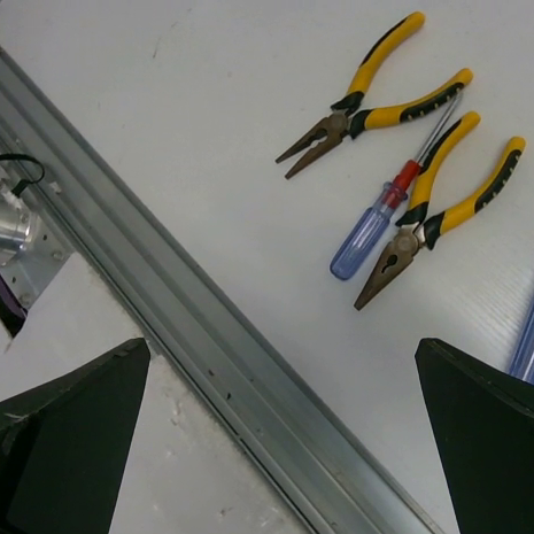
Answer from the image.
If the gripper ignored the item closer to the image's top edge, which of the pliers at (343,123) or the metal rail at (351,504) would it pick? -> The metal rail.
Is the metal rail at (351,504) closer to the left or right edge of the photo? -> Right.
